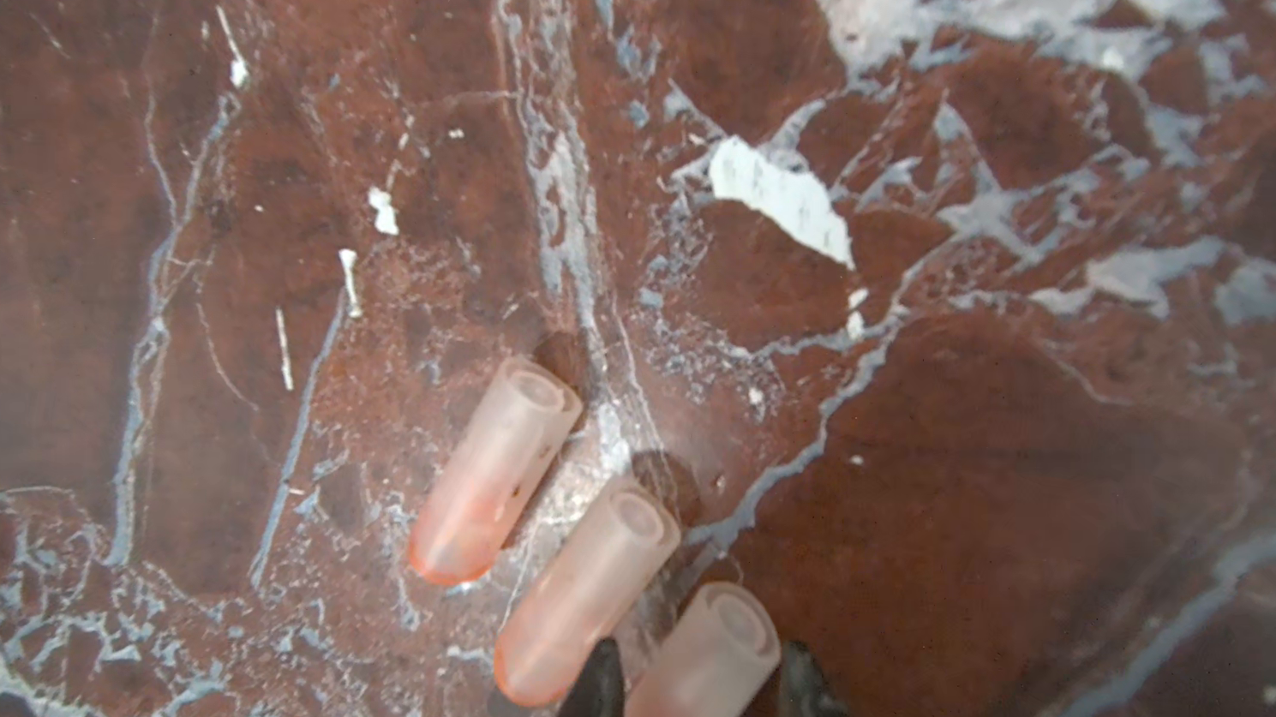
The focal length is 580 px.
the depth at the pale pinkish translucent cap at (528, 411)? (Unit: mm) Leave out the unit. 92
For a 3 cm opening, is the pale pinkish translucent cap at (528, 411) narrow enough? yes
